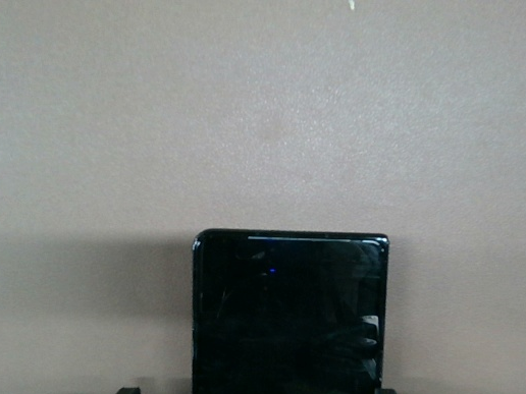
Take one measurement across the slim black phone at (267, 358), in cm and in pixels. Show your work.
Actual span ≈ 6.9 cm
Endpoints: (192, 358), (381, 360)
Apparent span = √((381 − 192)² + (360 − 358)²) = 189 px
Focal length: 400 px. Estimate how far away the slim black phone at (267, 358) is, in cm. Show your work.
Depth = focal length × actual span ÷ apparent span = 400 × 6.9 ÷ 189 = 14.6 cm
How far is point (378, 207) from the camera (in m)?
0.151
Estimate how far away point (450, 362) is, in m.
0.159
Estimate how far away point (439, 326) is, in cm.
15.7
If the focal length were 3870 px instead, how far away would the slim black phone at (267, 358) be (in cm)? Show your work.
Depth = focal length × actual span ÷ apparent span = 3870 × 6.9 ÷ 189 = 141.3 cm
